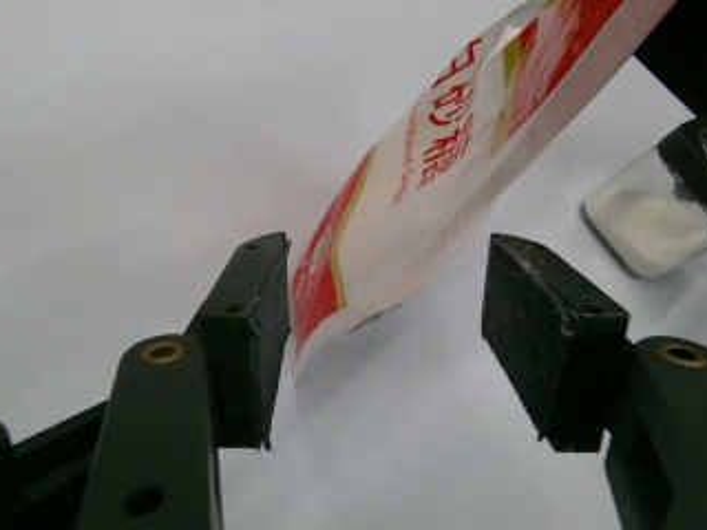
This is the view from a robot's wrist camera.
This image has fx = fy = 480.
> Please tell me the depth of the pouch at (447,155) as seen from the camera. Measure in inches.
5.7 in
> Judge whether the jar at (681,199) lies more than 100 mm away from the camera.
yes
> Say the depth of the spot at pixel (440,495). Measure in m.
0.205 m
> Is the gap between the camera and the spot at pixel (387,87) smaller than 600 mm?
yes
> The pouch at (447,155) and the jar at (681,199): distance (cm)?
22.8 cm
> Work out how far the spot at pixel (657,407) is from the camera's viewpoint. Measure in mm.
63 mm
